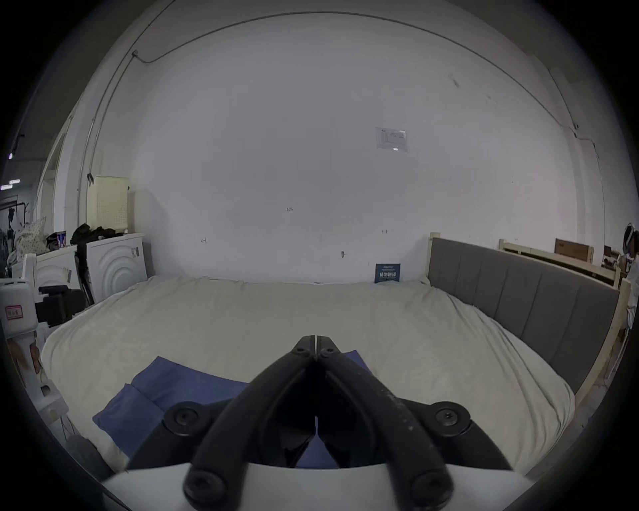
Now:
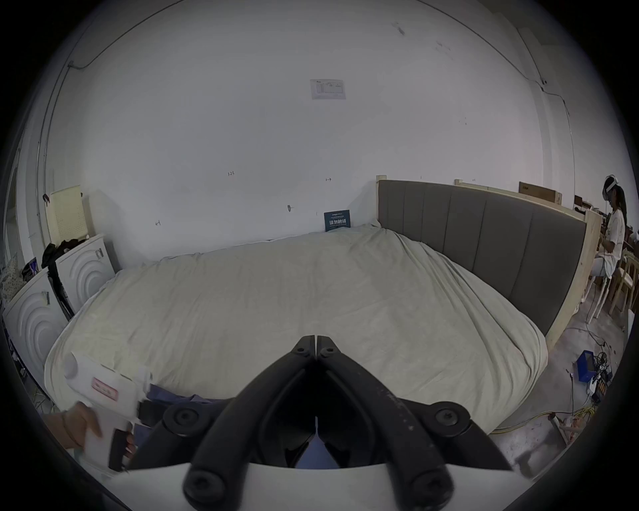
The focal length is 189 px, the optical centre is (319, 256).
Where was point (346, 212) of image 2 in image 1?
[398, 265]
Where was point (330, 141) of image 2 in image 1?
[391, 192]
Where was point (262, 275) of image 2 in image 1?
[316, 323]
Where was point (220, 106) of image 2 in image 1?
[286, 139]
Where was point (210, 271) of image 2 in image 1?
[257, 306]
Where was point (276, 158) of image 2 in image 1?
[336, 202]
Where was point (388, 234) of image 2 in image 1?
[439, 294]
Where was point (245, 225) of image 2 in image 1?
[295, 263]
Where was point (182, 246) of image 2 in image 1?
[225, 270]
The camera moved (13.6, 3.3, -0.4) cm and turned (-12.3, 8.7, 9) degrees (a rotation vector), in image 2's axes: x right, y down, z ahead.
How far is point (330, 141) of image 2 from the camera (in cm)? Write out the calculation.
Match in image 1: (391, 192)
Lens distortion: too large to triangulate
Estimated depth ≈ 105.6 cm
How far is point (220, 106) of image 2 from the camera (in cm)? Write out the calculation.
Match in image 1: (286, 139)
Lens distortion: too large to triangulate
Estimated depth ≈ 83.0 cm
